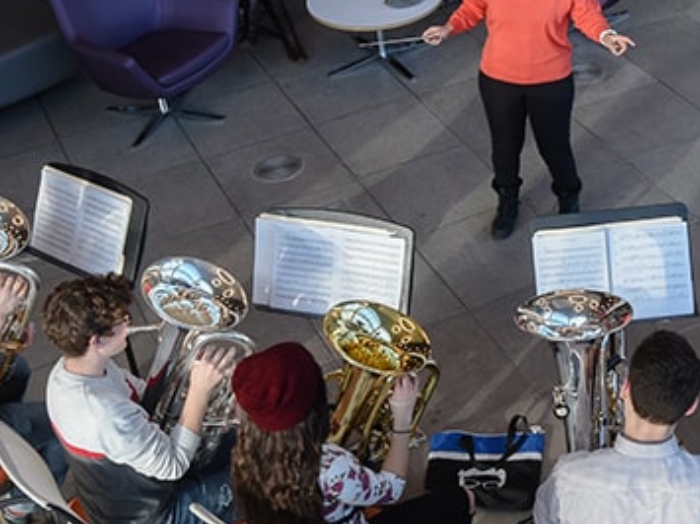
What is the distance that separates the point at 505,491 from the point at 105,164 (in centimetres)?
330

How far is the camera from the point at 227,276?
14.1 ft

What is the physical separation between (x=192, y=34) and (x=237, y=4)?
0.31 m

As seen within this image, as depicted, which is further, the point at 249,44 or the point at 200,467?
the point at 249,44

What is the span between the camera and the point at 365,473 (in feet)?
11.0

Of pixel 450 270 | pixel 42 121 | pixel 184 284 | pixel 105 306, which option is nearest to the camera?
pixel 105 306

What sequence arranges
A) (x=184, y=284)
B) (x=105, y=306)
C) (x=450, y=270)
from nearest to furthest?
(x=105, y=306) → (x=184, y=284) → (x=450, y=270)

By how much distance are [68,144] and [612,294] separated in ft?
12.8

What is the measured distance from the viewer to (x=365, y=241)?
4127mm

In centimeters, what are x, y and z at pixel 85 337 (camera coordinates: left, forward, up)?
(75, 348, -22)

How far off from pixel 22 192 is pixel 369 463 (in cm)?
336

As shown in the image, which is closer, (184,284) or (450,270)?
(184,284)

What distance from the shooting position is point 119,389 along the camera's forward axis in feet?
11.8

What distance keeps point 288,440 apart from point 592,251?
4.55ft

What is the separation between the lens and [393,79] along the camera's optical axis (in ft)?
23.0

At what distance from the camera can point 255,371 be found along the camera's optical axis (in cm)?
308

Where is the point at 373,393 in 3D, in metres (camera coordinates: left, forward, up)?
(-0.08, 3.81, -0.42)

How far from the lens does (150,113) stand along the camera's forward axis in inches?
275

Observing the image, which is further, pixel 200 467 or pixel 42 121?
pixel 42 121

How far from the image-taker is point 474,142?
20.8ft

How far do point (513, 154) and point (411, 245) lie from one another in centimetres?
152

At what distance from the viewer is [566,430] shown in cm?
388

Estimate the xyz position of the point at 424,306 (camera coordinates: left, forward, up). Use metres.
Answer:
(-0.34, 5.28, -0.20)
